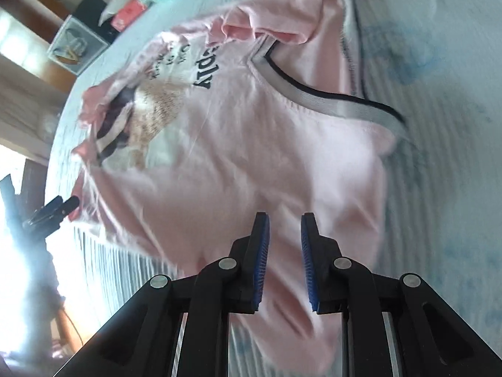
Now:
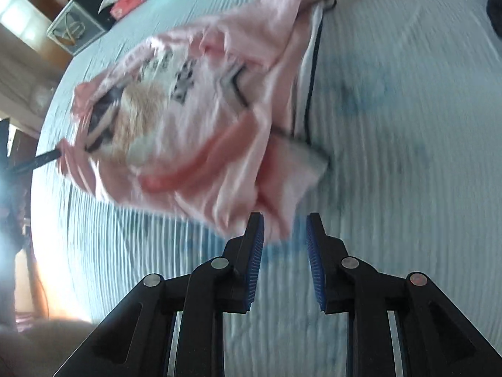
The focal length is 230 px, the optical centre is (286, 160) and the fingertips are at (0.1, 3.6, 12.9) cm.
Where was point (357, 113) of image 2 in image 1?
[412, 77]
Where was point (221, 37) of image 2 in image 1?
[245, 17]
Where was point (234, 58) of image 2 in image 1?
[263, 36]
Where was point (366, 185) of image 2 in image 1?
[439, 150]
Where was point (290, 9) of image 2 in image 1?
out of view
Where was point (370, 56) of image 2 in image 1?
[408, 23]
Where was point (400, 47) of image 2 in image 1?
[434, 13]
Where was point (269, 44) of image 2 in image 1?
[301, 18]
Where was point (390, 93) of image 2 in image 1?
[438, 55]
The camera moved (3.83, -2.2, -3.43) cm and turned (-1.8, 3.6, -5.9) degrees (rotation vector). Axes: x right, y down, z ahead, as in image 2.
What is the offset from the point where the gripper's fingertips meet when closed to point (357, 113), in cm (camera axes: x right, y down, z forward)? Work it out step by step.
Match in image 1: (412, 77)
Lens distortion: too large to triangulate
Depth by eye ≈ 20.5 cm
Right of the camera ≈ 6.7 cm
Down from the camera ≈ -4.3 cm
Offset = (right, down, depth) − fingertips = (6.7, -4.3, 20.5) − (0.1, 3.6, 12.9) = (6.6, -7.9, 7.6) cm
Is that point where the fingertips would close? no
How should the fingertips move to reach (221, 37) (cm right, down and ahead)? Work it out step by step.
Match in image 1: (245, 17)
Lens distortion: too large to triangulate
Depth by eye ≈ 24.9 cm
Right of the camera ≈ -8.1 cm
Down from the camera ≈ -15.3 cm
Offset = (right, down, depth) − fingertips = (-8.1, -15.3, 24.9) − (0.1, 3.6, 12.9) = (-8.2, -18.9, 12.0) cm
Is that point where the fingertips would close? no
